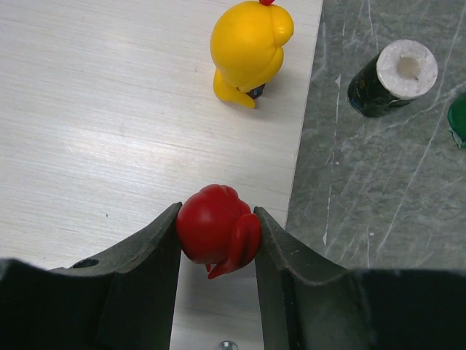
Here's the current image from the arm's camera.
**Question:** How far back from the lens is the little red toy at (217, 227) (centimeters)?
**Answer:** 11.0

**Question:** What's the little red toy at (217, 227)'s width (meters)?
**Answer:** 0.033

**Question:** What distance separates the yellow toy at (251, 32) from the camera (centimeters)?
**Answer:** 12.2

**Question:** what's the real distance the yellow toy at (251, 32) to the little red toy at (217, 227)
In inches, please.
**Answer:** 3.3

